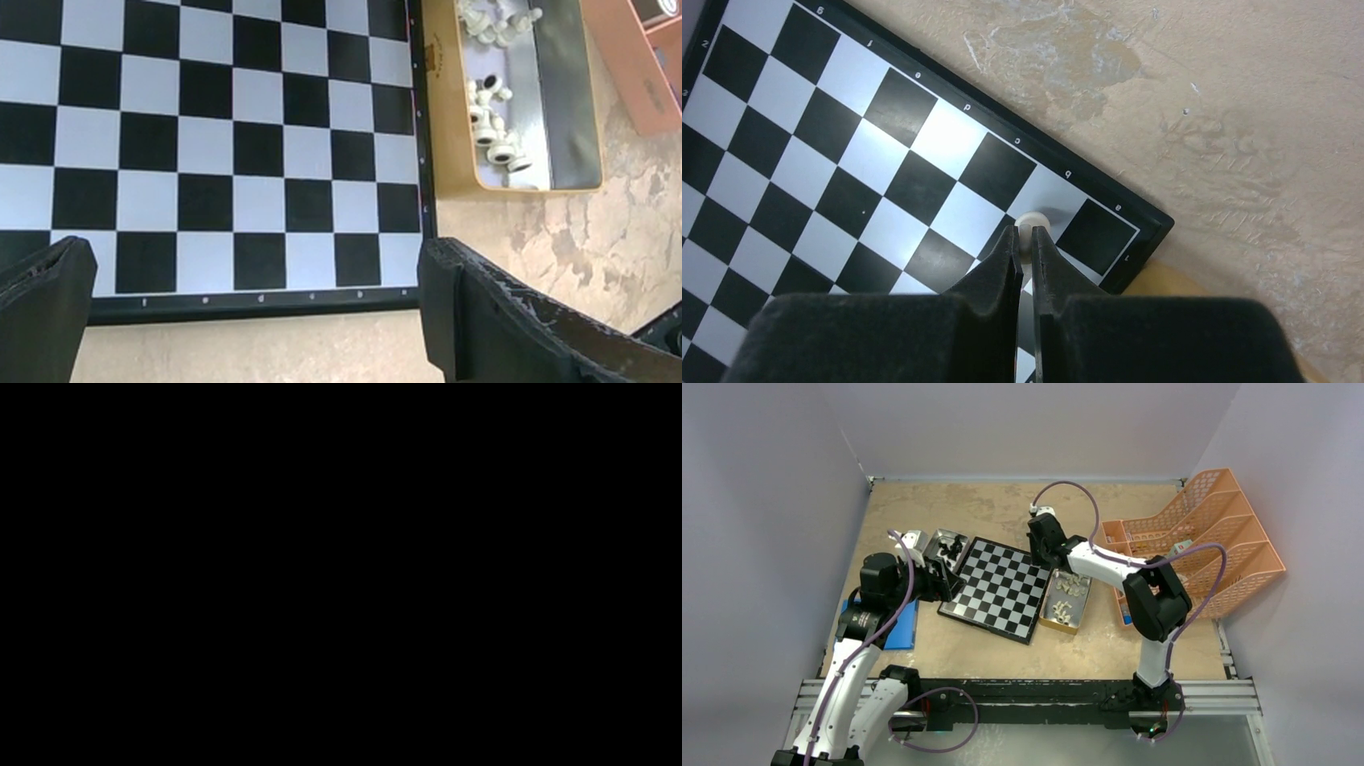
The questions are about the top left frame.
How far are the gripper fingertips from the yellow-rimmed tray near (561, 78)? [centimetres]

Approximately 39.8 cm

